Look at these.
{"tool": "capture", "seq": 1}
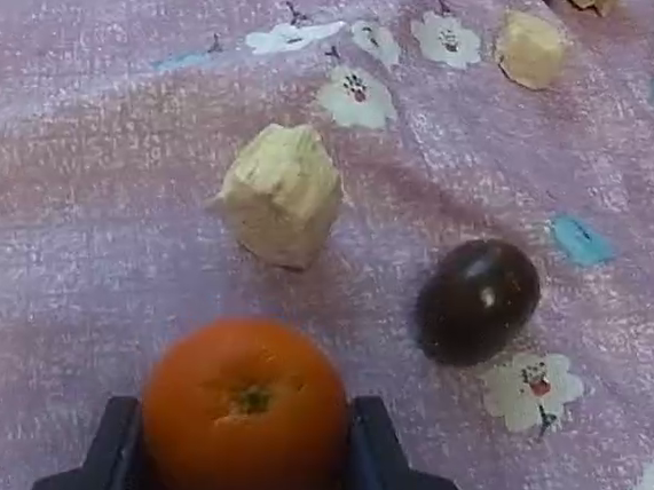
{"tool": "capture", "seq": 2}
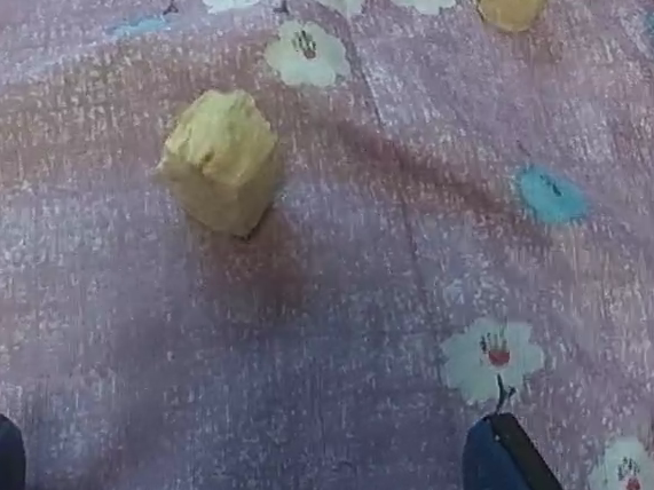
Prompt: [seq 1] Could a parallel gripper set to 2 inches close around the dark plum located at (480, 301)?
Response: yes

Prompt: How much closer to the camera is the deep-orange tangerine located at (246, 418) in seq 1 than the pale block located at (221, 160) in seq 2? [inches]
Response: 1.2 inches

